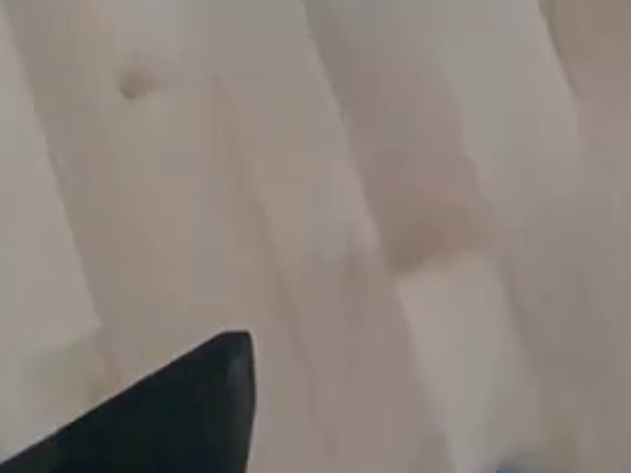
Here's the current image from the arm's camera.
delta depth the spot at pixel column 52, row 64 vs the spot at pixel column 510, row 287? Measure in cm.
6.6 centimeters.

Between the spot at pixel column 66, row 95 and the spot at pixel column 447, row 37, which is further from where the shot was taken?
The spot at pixel column 66, row 95.

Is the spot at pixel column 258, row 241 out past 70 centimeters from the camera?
No.

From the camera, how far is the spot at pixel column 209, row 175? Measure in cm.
36.2 centimeters.

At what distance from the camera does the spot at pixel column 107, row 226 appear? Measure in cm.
38.0 centimeters.

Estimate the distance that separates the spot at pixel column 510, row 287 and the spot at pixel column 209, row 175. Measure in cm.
14.3 centimeters.

